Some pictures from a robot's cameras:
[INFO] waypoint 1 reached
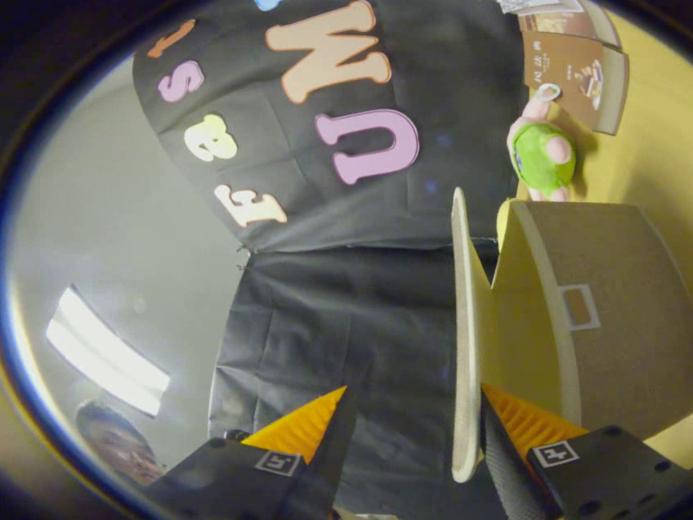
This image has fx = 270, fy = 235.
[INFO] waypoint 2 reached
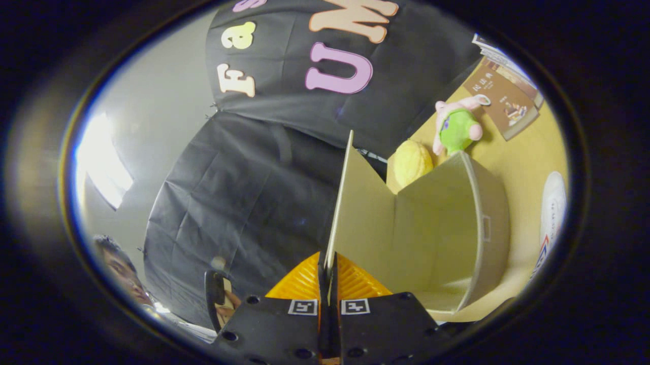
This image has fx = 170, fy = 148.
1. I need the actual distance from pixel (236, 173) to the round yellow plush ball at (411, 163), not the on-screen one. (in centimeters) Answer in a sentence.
The estimated distance from the round yellow plush ball at (411, 163) to pixel (236, 173) is 90.9 centimetres.
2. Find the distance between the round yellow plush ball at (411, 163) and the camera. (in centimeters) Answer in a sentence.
The estimated depth of the round yellow plush ball at (411, 163) from the camera is 51.9 centimetres.
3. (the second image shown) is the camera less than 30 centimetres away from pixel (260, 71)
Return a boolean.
False
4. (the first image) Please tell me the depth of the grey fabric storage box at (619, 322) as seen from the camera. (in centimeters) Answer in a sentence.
In camera coordinates, the grey fabric storage box at (619, 322) has a depth of 9.9 centimetres.
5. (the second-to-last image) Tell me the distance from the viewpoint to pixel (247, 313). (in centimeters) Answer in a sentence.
Pixel (247, 313) sits 136.2 centimetres from the camera.
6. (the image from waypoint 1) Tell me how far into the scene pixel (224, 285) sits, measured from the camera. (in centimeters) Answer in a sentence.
The distance from the camera to pixel (224, 285) is 161.7 centimetres.
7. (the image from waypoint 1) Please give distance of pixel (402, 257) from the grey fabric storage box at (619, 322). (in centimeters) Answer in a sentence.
The grey fabric storage box at (619, 322) lies at a distance from pixel (402, 257) of about 108.2 centimetres.
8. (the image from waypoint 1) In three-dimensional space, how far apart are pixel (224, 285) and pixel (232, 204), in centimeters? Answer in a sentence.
The actual distance between pixel (224, 285) and pixel (232, 204) is close to 60.0 centimetres.
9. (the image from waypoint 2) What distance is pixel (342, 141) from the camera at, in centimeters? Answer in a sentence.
Pixel (342, 141) sits 108.1 centimetres from the camera.
